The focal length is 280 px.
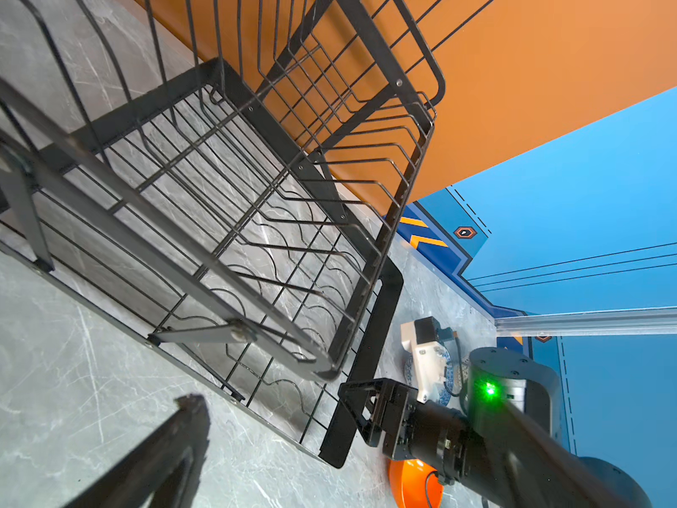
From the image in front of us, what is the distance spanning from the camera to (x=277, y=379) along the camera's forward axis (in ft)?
1.275

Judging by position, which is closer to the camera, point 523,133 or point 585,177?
point 523,133

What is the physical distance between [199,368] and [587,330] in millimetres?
918

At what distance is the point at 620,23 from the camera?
0.901 ft

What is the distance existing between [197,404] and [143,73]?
421mm

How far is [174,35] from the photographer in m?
0.409

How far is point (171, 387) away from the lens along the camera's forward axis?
313mm

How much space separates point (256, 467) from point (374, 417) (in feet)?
0.533

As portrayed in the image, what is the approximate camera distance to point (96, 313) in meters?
0.267

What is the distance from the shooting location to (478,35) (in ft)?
1.035

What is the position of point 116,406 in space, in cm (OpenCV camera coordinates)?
(-21.2, 13.6, 28.3)

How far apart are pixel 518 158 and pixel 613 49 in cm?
15.3

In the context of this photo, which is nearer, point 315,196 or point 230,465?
point 230,465

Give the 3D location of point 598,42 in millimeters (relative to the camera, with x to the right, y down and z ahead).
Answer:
(281, -212, 292)

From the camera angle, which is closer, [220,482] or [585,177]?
[220,482]

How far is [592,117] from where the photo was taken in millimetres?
354

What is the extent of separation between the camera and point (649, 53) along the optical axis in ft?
0.944
